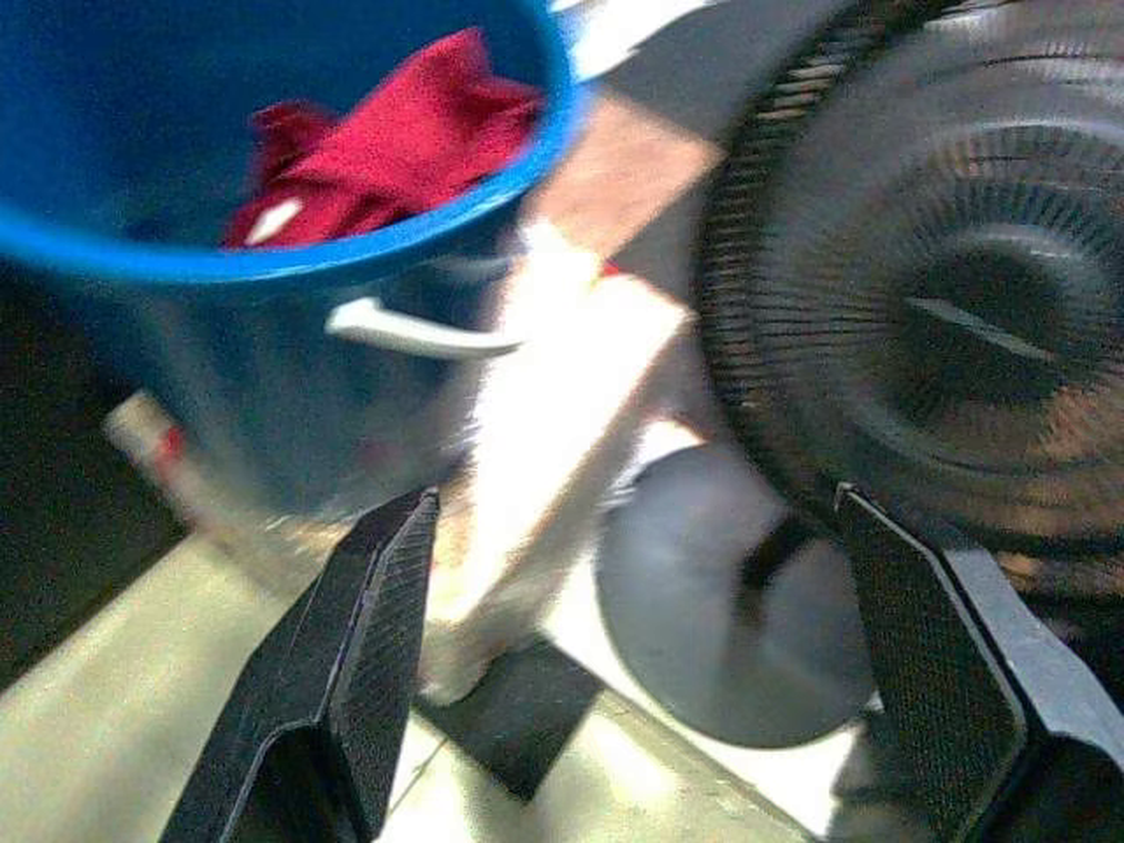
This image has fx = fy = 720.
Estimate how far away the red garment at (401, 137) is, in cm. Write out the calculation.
Real size ≈ 16.5 cm
Edges: (257, 195), (530, 86)
Size in pixels = √((530 - 257)² + (195 - 86)²) = 294 px
Depth = focal length · real size / size in pixels = 720 · 16.5 / 294 = 40.4 cm
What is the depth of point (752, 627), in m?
0.746
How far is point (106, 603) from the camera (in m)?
0.725
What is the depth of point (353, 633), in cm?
7.6
